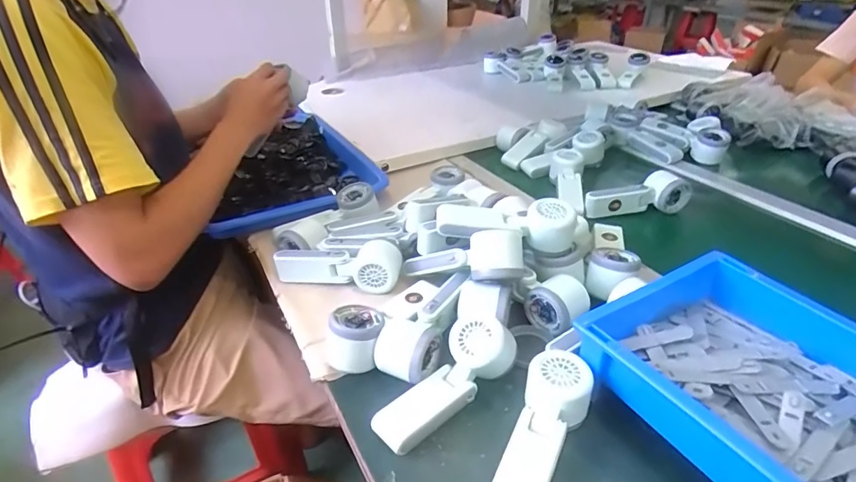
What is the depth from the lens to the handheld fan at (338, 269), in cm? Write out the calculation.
Edges: (275, 266), (402, 266)
Actual size across the view: about 17.0 cm
Apparent size = 402 - 275 = 127 px
Focal length: about 470 px
Depth = focal length * actual size / apparent size = 470 * 17.0 / 127 = 62.9 cm
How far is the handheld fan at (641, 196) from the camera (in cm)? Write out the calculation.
Edges: (584, 197), (691, 190)
Actual size across the view: about 17.6 cm
Apparent size = sqrt((691 - 584)^2 + (197 - 190)^2) = 107 px
Depth = focal length * actual size / apparent size = 470 * 17.6 / 107 = 77.3 cm
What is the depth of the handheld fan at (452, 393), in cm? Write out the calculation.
Edges: (376, 434), (506, 327)
Actual size across the view: about 16.6 cm
Apparent size = sqrt((506 - 376)^2 + (434 - 327)^2) = 168 px
Depth = focal length * actual size / apparent size = 470 * 16.6 / 168 = 46.4 cm
